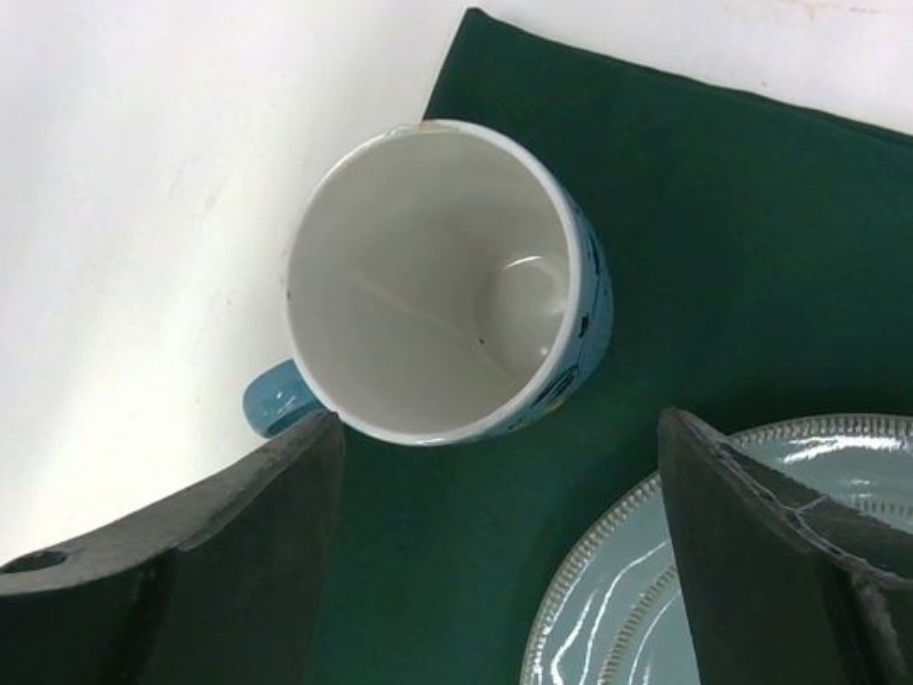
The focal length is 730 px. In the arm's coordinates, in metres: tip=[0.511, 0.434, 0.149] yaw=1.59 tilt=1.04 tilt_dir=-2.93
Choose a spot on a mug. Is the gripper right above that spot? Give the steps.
Mug: pixel (442, 280)
Spot straight below the gripper: (528, 424)
Error right in the image ≈ -0.048 m
Error up in the image ≈ 0.050 m
Image right, in the arm's axes = (cos(yaw), sin(yaw)) = (cos(1.59), sin(1.59)) = (-0.019, 1.000)
Image up, in the arm's axes = (-sin(yaw), cos(yaw)) = (-1.000, -0.019)
Move = error right × image right + error up × image up = -0.048 × (-0.019, 1.000) + 0.050 × (-1.000, -0.019) = (-0.049, -0.049) m
Target = tip + move = (0.511, 0.434) + (-0.049, -0.049) = (0.462, 0.385) m
Length of the move = √((-0.049)² + (-0.049)²) = 0.069 m
Lined up (within 0.02 m)? 0.069 ≥ 0.02, so no
